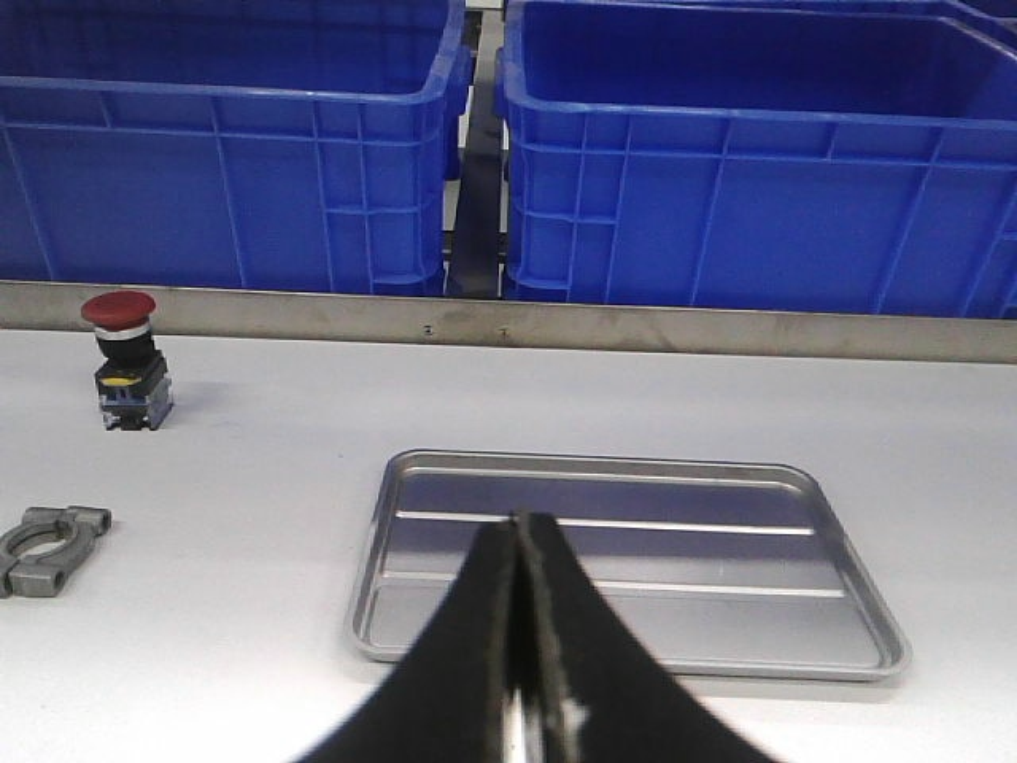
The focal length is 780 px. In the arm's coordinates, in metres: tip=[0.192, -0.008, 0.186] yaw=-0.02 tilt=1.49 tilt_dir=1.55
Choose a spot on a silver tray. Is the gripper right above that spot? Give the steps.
Silver tray: at (728, 565)
Going straight down, the gripper lands: below the picture
Gap right in the picture ≈ 0.105 m
Gap up in the picture ≈ 0.212 m
Picture right, in the arm's axes = (cos(yaw), sin(yaw)) = (cos(-0.02), sin(-0.02)) = (1.000, -0.020)
Picture up, in the arm's axes = (-sin(yaw), cos(yaw)) = (0.020, 1.000)
Move = gap right × picture right + gap up × picture up = 0.105 × (1.000, -0.020) + 0.212 × (0.020, 1.000) = (0.109, 0.210) m
Target = tip + move = (0.192, -0.008) + (0.109, 0.210) = (0.301, 0.202) m
Length of the move = √(0.109² + 0.210²) = 0.237 m
Lined up (within 0.02 m)? 0.237 ≥ 0.02, so no
